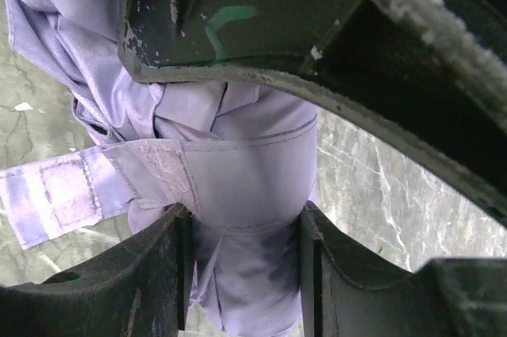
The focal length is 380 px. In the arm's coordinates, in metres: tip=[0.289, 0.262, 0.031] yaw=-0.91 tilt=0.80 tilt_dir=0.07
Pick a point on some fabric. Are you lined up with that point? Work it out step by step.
Fabric: pixel (207, 146)
Going straight down, the gripper lands at: (247, 207)
Gap right in the picture: about -0.026 m
Gap up in the picture: about 0.032 m
Picture right, in the arm's axes = (cos(yaw), sin(yaw)) = (cos(-0.91), sin(-0.91)) = (0.614, -0.790)
Picture up, in the arm's axes = (-sin(yaw), cos(yaw)) = (0.790, 0.614)
Move = gap right * picture right + gap up * picture up = -0.026 * (0.614, -0.790) + 0.032 * (0.790, 0.614) = (0.009, 0.040) m
Target = tip + move = (0.289, 0.262) + (0.009, 0.040) = (0.298, 0.302) m
Distance to move = sqrt(0.009^2 + 0.040^2) = 0.041 m
Lined up (within 0.02 m)? 0.041 >= 0.02, so no
